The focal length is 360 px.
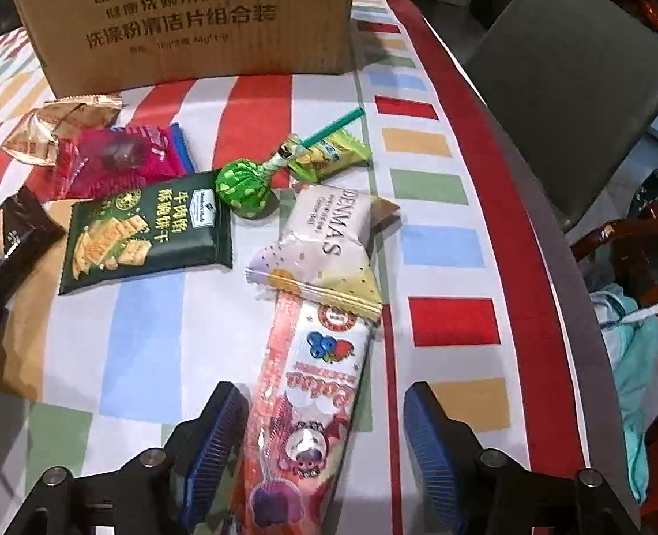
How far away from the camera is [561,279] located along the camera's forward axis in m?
0.158

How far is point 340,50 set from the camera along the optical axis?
212 millimetres

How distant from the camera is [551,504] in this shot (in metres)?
0.055

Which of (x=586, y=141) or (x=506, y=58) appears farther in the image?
(x=506, y=58)

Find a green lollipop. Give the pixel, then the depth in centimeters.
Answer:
[243, 189], 14.5 centimeters

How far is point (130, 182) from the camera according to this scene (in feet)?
0.503

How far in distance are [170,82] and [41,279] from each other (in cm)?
16.7

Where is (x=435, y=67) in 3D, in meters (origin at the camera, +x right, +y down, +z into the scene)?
(0.088, -0.167, 0.254)

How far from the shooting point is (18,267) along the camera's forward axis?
133 millimetres

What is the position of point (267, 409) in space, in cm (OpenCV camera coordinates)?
(-2.0, 4.7, 11.0)

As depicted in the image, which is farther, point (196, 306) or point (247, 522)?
point (196, 306)

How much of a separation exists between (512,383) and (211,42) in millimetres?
261

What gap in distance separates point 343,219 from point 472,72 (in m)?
0.725

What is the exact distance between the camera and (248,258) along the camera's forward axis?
150 mm

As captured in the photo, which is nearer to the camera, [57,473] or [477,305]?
[57,473]

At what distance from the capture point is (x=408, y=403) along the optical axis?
11.4cm

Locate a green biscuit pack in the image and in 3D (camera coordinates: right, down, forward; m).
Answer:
(145, 235), at (-0.079, -0.015, 0.139)

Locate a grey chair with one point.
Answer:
(577, 68)

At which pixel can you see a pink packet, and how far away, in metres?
(121, 160), 0.150 metres

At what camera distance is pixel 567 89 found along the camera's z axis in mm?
441

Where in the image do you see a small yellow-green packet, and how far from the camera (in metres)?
(335,154), 0.168 metres

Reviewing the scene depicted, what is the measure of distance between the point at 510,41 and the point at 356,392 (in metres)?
0.723
